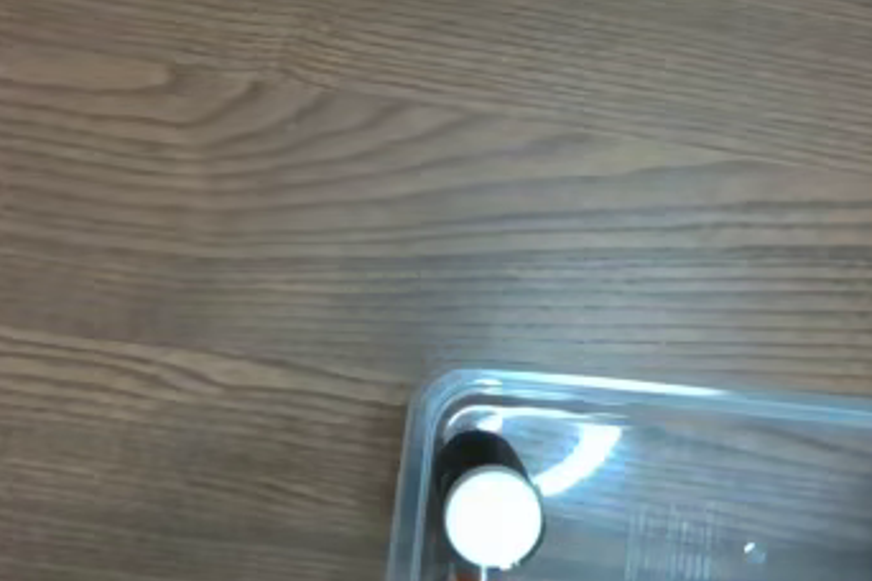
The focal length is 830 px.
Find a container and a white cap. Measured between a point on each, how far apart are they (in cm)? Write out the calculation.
Container: pixel (753, 513), depth ≈ 37.7 cm
White cap: pixel (493, 503), depth ≈ 24.9 cm
Gap in the image plane ≈ 11.8 cm
Depth gap = 37.7 - 24.9 = 12.8 cm
Distance = √(gap in the image plane² + depth gap²) = √(11.8² + 12.8²) = 17.4 cm
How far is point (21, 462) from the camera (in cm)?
34.6
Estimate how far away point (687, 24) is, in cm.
38.0
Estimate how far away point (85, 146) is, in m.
0.352
